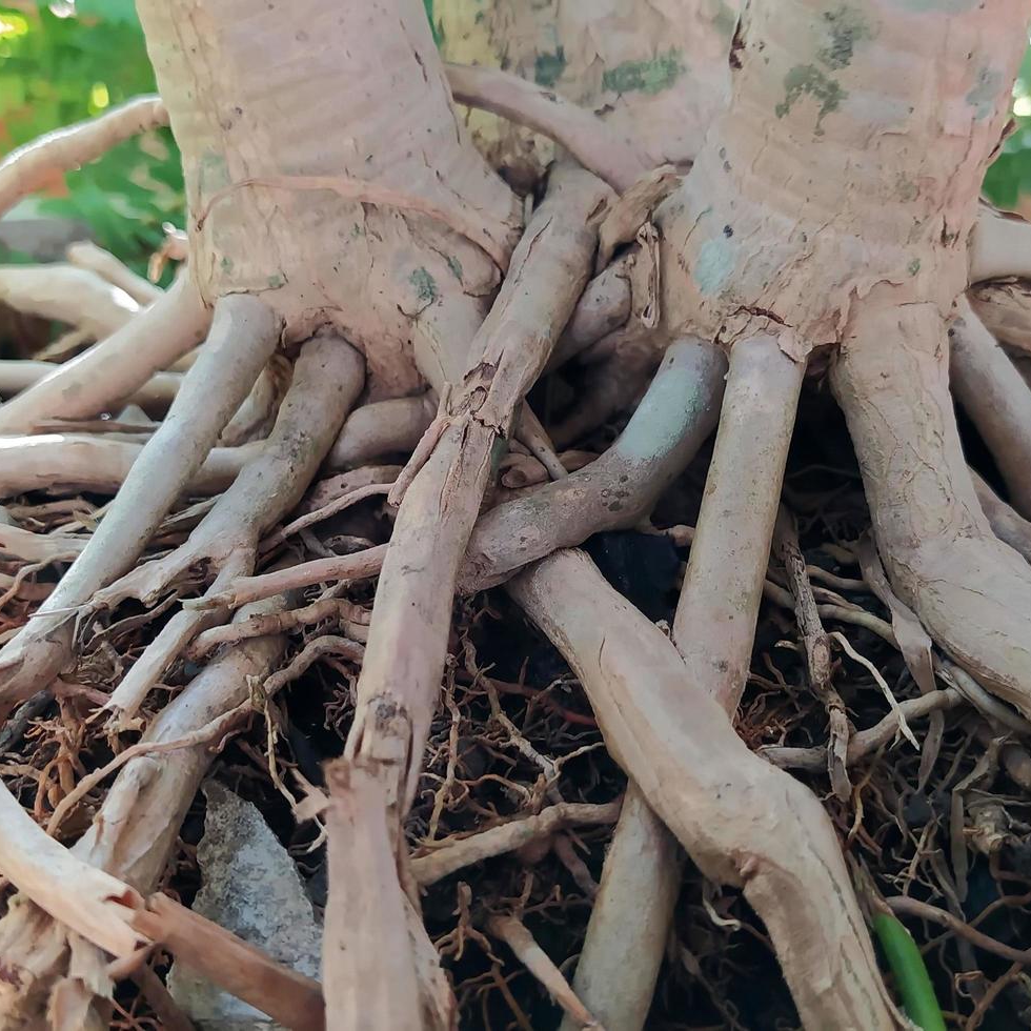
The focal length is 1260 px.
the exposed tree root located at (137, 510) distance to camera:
0.31 metres
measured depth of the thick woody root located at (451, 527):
0.28 metres
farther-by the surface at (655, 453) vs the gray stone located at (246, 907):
0.04 metres
